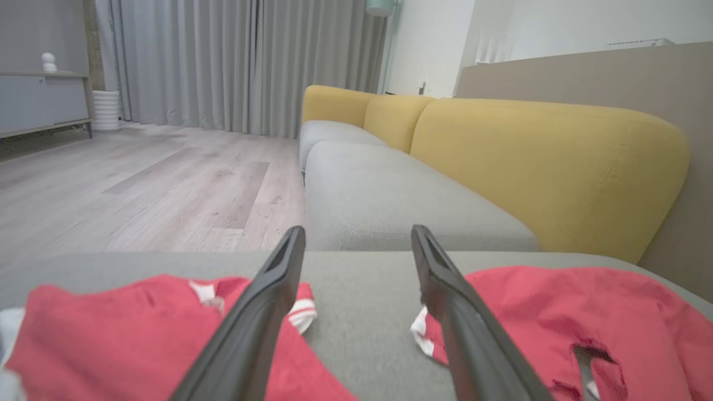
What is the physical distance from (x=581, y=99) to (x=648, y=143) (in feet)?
1.60

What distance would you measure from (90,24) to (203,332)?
3267mm

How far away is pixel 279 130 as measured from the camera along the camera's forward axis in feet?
10.99

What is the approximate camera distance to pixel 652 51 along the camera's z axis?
0.75 m

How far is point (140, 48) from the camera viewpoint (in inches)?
107.12

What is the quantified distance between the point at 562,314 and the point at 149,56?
3.89 meters

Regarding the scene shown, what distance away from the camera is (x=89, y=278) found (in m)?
0.28

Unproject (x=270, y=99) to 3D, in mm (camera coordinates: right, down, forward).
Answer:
(-1012, -1347, 3208)

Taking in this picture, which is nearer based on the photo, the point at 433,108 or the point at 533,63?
the point at 533,63

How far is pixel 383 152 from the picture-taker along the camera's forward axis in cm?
130.1

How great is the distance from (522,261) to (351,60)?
3373 millimetres

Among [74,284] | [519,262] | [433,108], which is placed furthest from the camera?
[433,108]

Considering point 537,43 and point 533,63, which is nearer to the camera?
point 533,63

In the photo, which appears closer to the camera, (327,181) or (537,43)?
(327,181)

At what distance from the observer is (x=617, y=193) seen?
0.62m

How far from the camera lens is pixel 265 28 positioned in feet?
9.62

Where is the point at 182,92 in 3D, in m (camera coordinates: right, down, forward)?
(-1.932, -1.347, 2.971)

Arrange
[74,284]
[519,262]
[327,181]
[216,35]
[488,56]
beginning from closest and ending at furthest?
1. [74,284]
2. [519,262]
3. [327,181]
4. [488,56]
5. [216,35]

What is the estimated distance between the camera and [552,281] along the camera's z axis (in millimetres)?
285

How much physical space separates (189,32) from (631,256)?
151.85 inches

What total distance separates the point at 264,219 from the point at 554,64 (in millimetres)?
1409

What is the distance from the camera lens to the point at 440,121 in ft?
4.40

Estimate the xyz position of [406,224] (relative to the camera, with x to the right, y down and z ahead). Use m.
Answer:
(0.114, 0.026, 0.612)
